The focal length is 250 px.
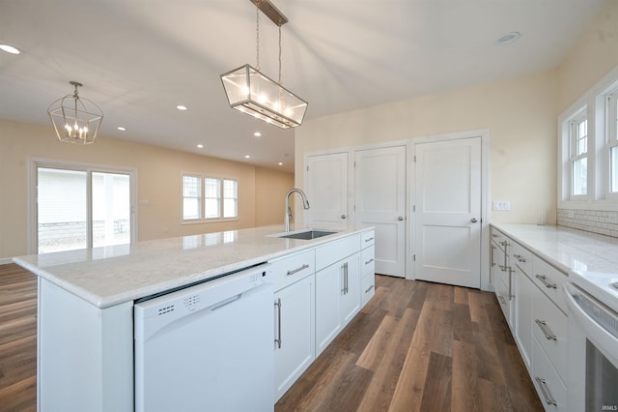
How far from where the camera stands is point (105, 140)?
5.48 m

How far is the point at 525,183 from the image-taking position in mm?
2928

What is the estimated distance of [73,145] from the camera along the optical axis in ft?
16.5

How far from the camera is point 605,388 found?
811 millimetres

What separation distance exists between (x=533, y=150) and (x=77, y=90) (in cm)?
565

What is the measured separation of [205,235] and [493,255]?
10.2 ft

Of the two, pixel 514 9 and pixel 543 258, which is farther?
pixel 514 9

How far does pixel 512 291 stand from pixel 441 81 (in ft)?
8.09

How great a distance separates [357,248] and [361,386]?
1126 millimetres

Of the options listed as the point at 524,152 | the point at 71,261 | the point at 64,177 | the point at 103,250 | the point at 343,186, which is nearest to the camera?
the point at 71,261

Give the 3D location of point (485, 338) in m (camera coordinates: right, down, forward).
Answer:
(1.43, 1.08, 2.02)

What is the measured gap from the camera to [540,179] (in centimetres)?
287

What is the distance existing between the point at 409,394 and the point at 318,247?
3.33 feet

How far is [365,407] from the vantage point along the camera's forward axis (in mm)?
1369

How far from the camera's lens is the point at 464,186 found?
3193 millimetres

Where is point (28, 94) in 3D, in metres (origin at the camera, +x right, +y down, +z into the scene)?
(-3.73, -1.48, 3.30)

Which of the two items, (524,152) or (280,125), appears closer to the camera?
(280,125)

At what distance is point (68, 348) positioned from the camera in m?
0.86

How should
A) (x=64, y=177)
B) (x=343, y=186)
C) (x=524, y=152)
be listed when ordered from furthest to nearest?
(x=64, y=177) → (x=343, y=186) → (x=524, y=152)

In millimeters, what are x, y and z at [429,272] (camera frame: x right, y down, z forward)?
(1658, 912, 3430)

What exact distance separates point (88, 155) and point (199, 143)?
2.19 meters

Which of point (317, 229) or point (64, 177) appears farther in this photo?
point (64, 177)

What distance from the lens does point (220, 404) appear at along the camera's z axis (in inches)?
38.1
